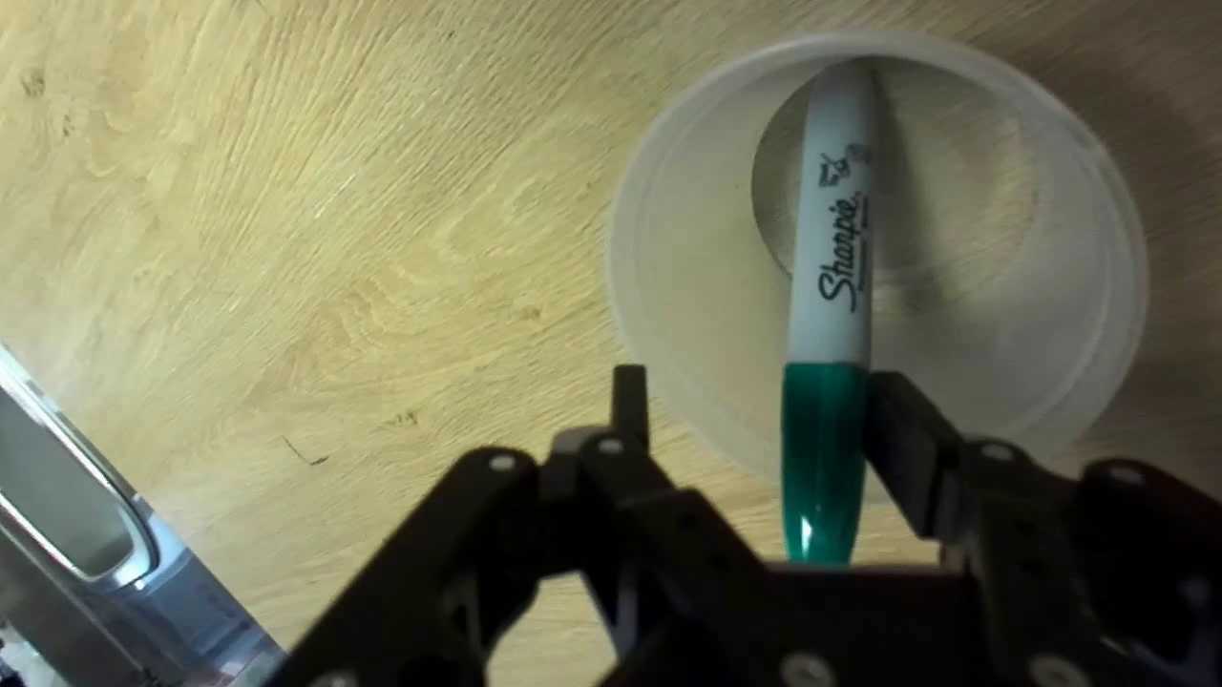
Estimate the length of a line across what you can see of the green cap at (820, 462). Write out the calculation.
Physical span ≈ 1.8 cm
Edge pixels: (783, 462), (864, 464)
Span in the image = √((864 − 783)² + (464 − 462)²) = 81 px
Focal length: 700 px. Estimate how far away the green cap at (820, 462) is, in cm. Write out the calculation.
Depth = focal length × physical span ÷ span in the image = 700 × 1.8 ÷ 81 = 15.6 cm
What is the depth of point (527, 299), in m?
0.302
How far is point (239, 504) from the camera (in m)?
0.543
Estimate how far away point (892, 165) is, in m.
0.209
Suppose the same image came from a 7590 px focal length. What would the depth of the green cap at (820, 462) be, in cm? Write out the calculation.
Depth = focal length × physical span ÷ span in the image = 7590 × 1.8 ÷ 81 = 168.7 cm
